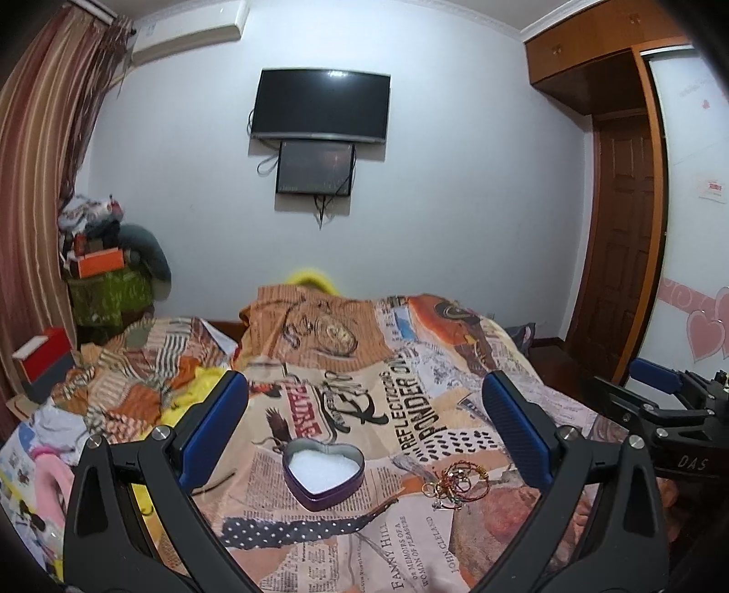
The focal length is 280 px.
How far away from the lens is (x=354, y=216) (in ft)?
4.987

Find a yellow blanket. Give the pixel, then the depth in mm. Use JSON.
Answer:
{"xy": [199, 389], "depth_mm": 504}

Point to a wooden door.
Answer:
(624, 228)

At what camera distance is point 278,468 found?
0.298 m

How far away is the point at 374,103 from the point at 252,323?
1.304 meters

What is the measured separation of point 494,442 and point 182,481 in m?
0.383

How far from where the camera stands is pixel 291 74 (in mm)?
1153

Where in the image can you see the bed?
[456, 365]

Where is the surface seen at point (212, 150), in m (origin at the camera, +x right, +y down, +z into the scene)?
(-0.876, -0.826, 1.277)

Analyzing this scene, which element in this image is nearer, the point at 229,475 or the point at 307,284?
the point at 229,475

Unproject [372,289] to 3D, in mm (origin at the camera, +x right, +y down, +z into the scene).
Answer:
(43, -28, 1668)

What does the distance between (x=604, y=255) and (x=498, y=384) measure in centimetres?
229.0

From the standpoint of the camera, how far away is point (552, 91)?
4.328ft

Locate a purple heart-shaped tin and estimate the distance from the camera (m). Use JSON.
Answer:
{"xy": [325, 475], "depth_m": 0.279}

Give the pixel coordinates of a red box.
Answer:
(43, 361)

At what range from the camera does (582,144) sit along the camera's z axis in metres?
1.553

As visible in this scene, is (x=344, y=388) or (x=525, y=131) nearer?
(x=344, y=388)

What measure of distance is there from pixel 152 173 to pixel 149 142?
22.7cm

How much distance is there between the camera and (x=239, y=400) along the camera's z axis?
0.102m

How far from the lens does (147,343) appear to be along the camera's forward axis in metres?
0.815

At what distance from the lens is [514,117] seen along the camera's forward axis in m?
1.440

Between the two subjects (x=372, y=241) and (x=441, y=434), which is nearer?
(x=441, y=434)
